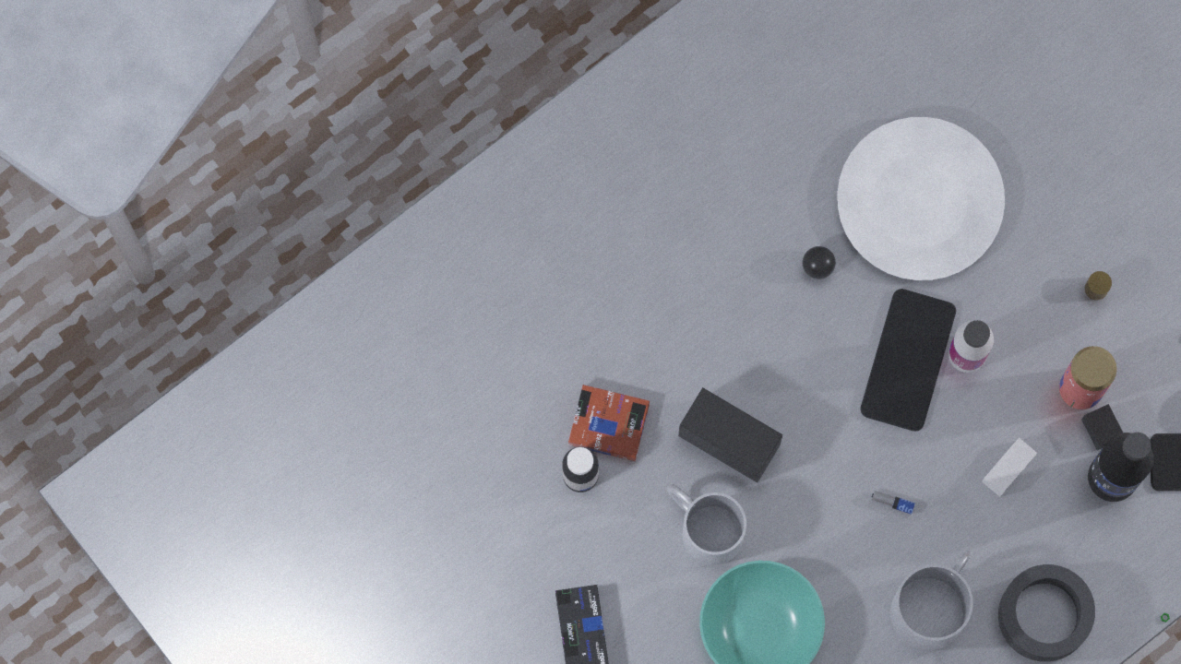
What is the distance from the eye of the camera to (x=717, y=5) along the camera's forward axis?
5.07 metres

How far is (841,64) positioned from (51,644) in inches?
54.39

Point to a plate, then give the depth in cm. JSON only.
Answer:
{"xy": [921, 198], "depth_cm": 501.6}

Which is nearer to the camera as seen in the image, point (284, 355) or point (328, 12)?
point (284, 355)

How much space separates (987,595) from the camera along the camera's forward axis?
16.174 feet

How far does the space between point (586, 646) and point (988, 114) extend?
0.81m

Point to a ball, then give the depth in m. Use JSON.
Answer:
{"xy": [818, 262], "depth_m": 4.965}

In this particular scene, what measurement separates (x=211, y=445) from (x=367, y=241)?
1.007 feet

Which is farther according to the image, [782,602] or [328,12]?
[328,12]

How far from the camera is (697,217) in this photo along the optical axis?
501.6cm

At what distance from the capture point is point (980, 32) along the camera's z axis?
16.595ft

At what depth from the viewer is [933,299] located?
16.366 ft

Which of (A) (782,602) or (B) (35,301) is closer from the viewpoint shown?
(A) (782,602)

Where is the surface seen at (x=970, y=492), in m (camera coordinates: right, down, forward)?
(0.448, 0.189, 4.953)

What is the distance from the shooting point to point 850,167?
5.01m

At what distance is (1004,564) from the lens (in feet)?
16.20

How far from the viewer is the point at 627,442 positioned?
16.201 ft

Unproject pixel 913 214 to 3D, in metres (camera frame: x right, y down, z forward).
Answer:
(0.386, -0.140, 5.012)

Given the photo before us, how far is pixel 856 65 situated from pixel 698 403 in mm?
475
